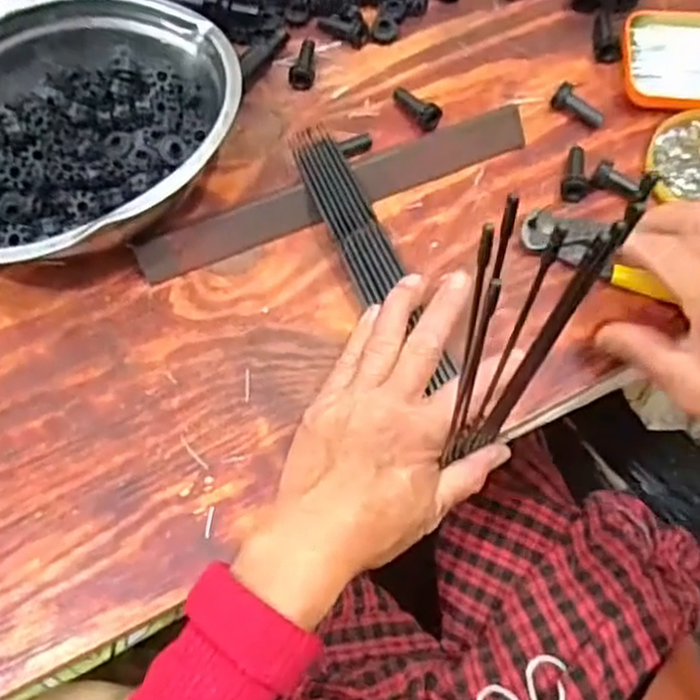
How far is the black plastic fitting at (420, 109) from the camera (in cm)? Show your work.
Endpoints: (395, 87), (436, 127)
Actual size ~ 3.9 cm
Apparent size = sqrt((436 - 395)**2 + (127 - 87)**2) = 57 px
Focal length ~ 740 px
Distance = focal length * actual size / apparent size = 740 * 3.9 / 57 = 50.6 cm
